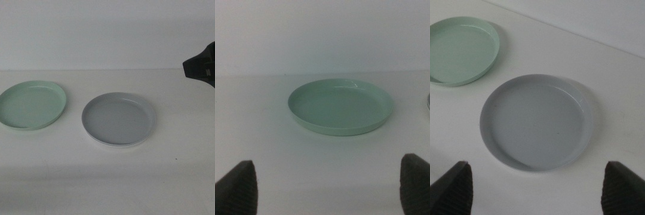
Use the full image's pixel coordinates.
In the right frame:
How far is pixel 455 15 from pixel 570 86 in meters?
0.336

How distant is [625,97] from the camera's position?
472 mm

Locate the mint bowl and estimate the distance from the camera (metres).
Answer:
(454,51), 0.553 metres

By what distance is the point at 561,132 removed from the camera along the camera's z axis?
43.8 centimetres

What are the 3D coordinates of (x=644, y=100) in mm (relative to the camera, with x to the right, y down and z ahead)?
(179, -11, 467)

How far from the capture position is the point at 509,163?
0.402m

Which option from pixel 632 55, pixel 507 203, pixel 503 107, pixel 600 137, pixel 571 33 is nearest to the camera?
pixel 507 203

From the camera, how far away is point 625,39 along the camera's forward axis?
530 mm

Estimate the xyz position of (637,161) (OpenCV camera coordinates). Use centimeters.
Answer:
(14.7, 8.0, 41.0)

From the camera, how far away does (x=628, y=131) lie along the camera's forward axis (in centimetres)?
43.8

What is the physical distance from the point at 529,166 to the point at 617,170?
0.313 m

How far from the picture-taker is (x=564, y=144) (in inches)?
16.75

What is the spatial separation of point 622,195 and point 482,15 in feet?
1.931

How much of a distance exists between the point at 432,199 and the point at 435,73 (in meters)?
0.482

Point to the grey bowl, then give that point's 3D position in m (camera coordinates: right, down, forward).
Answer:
(535, 121), at (-0.003, 0.023, 0.451)

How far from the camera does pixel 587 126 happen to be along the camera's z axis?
440 mm

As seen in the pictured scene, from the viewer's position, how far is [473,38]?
0.570 m

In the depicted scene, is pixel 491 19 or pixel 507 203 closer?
pixel 507 203

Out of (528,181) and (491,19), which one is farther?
(491,19)
